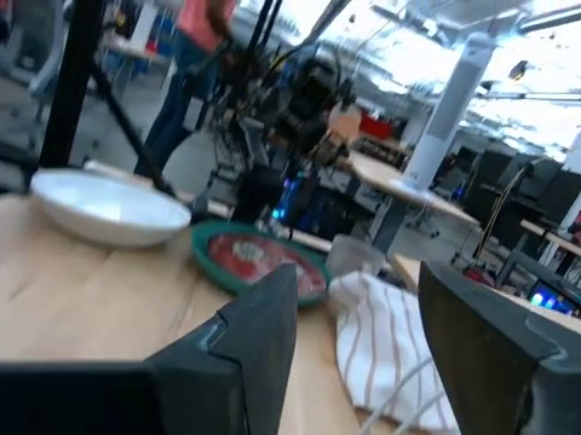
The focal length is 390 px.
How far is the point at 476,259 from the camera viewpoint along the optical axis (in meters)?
3.758

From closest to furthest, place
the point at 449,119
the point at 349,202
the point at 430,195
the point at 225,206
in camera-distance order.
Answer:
1. the point at 225,206
2. the point at 449,119
3. the point at 430,195
4. the point at 349,202

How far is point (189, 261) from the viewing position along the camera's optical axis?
2.067ft

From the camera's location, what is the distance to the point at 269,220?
796 millimetres

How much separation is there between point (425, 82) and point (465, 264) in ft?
9.048

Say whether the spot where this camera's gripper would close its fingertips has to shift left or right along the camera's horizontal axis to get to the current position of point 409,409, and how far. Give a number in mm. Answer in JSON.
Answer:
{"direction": "right", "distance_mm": 120}

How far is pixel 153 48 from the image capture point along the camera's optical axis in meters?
4.101

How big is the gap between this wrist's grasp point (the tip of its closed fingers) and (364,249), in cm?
63.1

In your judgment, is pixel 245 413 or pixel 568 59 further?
pixel 568 59

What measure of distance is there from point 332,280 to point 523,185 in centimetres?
354.5

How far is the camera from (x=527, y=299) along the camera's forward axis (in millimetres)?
2895

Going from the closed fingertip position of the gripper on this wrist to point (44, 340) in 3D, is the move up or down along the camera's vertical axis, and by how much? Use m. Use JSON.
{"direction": "down", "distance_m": 0.096}

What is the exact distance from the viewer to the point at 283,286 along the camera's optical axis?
0.088m

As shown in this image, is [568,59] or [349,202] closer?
[349,202]

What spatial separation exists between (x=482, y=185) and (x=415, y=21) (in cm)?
251.0

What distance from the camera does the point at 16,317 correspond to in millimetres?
393

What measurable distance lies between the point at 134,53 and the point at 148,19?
0.420 metres

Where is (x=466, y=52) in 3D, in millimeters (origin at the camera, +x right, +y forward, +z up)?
(832, 1803, 781)

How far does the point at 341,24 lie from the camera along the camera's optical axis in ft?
16.472

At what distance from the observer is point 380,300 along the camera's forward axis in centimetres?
53.9

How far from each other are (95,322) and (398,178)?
2.148 metres

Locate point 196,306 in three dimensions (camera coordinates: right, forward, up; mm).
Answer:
(-122, 524, -116)

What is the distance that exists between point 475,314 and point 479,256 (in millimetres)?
4219

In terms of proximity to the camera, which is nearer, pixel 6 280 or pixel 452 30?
pixel 6 280

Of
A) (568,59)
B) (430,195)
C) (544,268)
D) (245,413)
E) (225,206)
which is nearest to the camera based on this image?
(245,413)

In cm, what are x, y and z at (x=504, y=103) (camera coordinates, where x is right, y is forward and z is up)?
(286.8, 509.3, 153.6)

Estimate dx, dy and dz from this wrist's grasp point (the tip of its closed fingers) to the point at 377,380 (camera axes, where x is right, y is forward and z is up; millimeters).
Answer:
(86, 354, -175)
